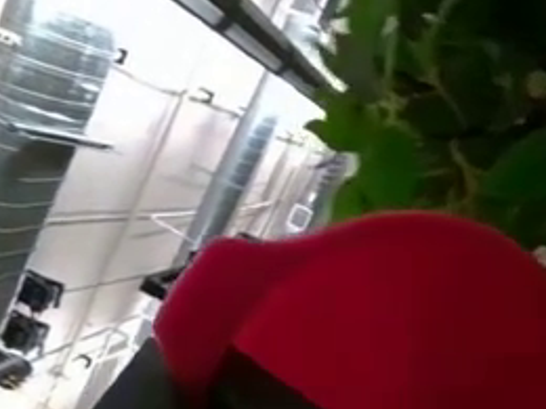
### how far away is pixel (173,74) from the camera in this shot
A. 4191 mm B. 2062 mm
A. 4191 mm

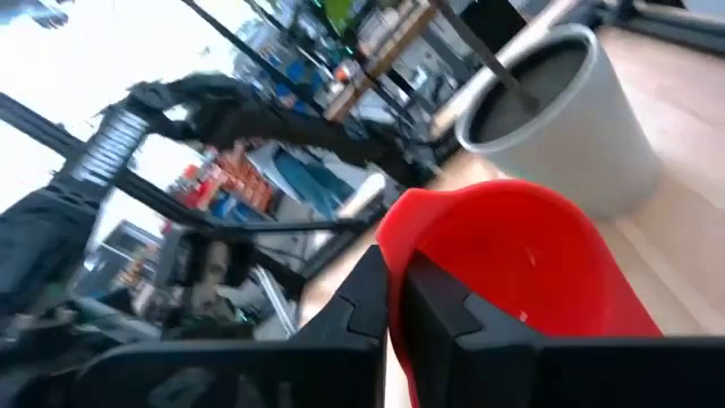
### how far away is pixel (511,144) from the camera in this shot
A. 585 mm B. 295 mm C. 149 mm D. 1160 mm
B. 295 mm

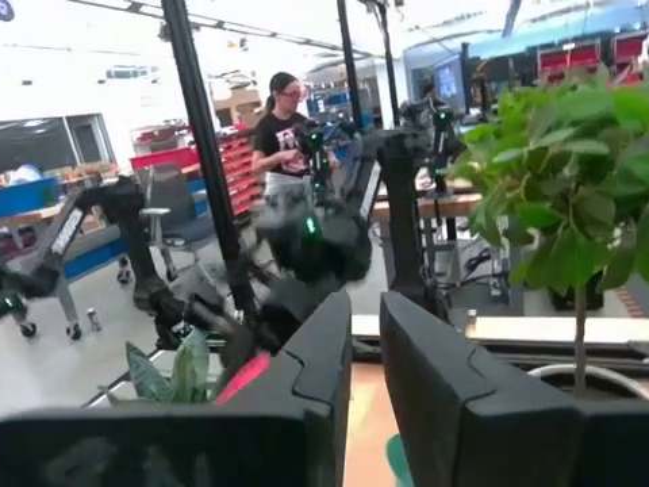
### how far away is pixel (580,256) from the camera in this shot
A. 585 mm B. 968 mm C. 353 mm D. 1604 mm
C. 353 mm

